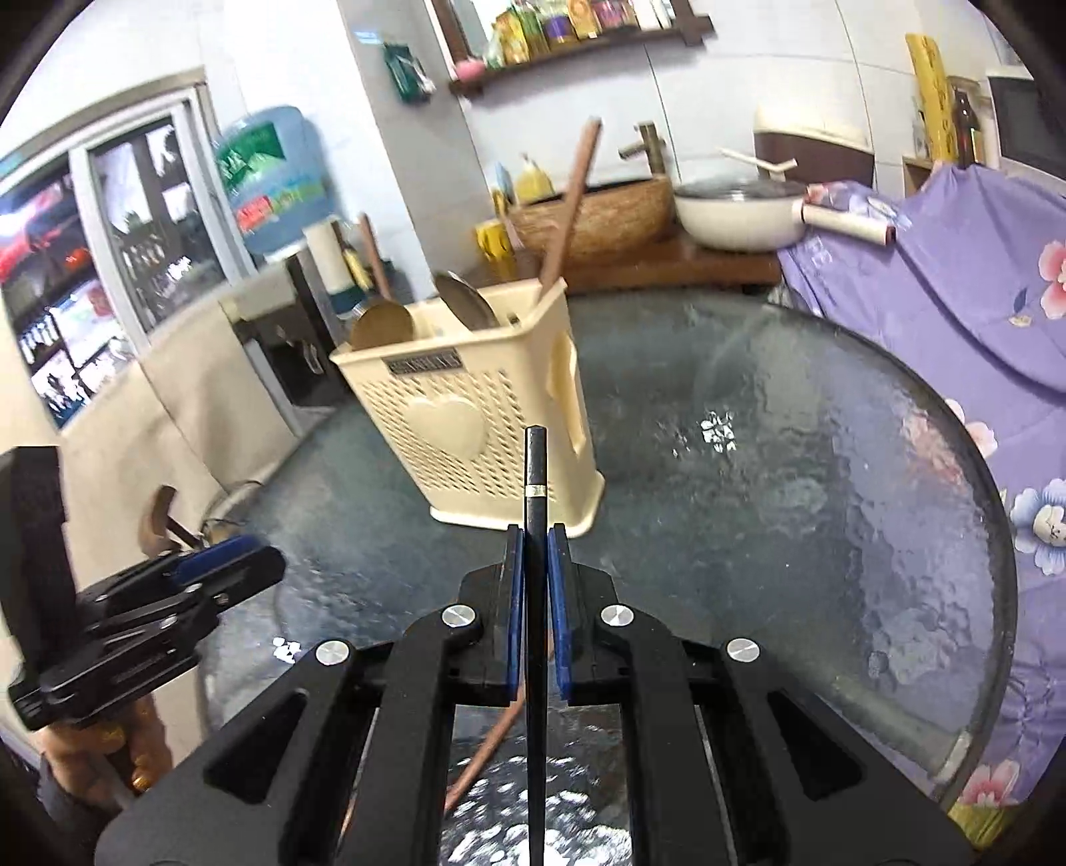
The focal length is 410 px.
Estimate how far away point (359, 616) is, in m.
0.261
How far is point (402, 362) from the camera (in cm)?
21.7
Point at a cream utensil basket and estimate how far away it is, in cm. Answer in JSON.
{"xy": [453, 398], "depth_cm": 22.3}
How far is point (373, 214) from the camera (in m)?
0.903
